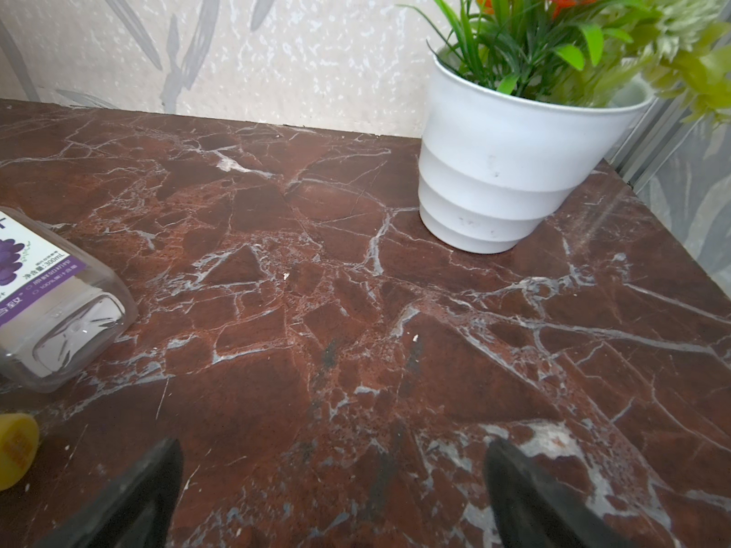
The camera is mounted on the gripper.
camera depth of the spot at (677, 356): 9.1 inches
direct distance the spot at (324, 116)–the spot at (604, 73): 11.4 inches
proximity winner the spot at (324, 116) vs the spot at (495, 246): The spot at (495, 246)
depth reading for the spot at (604, 73): 8.6 inches
the spot at (601, 379) camera range: 8.3 inches
